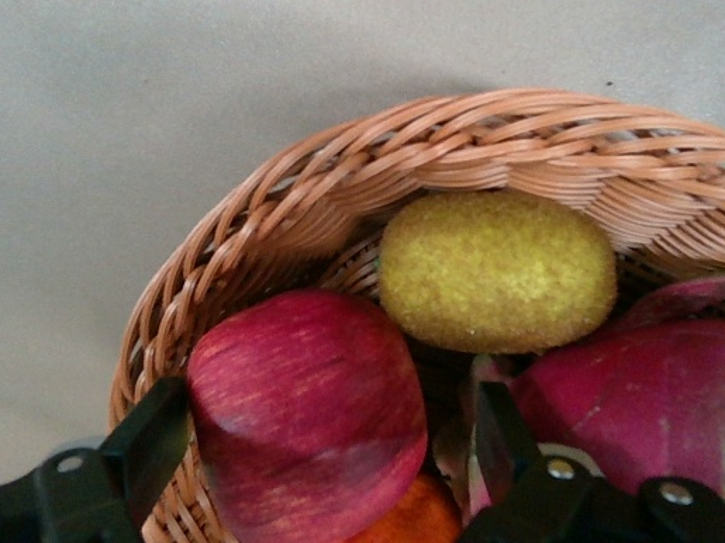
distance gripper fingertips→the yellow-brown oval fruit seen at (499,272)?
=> 6.9 cm.
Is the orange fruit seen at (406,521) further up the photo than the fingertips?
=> No.
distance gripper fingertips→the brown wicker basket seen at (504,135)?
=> 9.7 cm.
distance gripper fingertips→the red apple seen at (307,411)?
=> 3.2 cm.
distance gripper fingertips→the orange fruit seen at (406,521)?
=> 4.2 cm.
